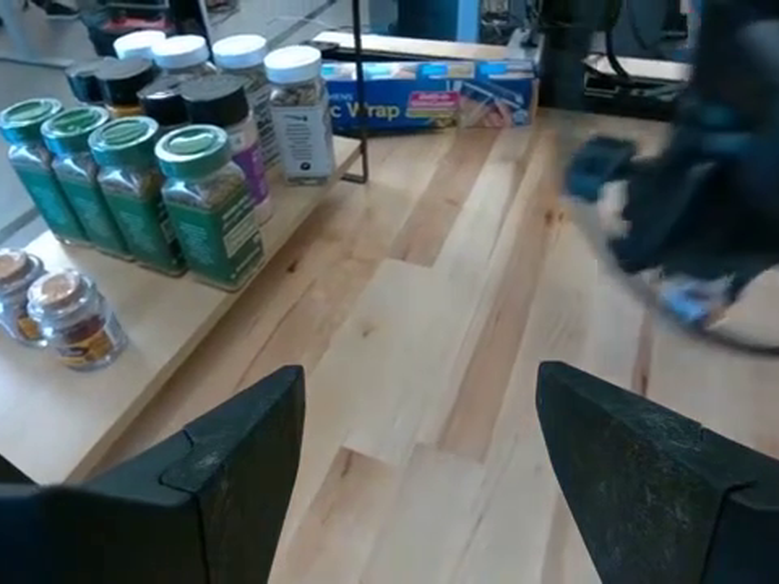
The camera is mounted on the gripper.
If the aim is to nudge the green-lidded jar @ (206, 197) so it ends up further from the green-labelled jar @ (68, 128), should the gripper contact the green-lidded jar @ (206, 197) on its right or left side from the camera's perspective? Answer in JSON. Answer: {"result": "left"}
In a 1x2 grid whose cells are indexed by decreasing x, which cell contains the green-lidded jar @ (206, 197), column 0 or column 1? Answer in JSON. Answer: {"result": "column 1"}
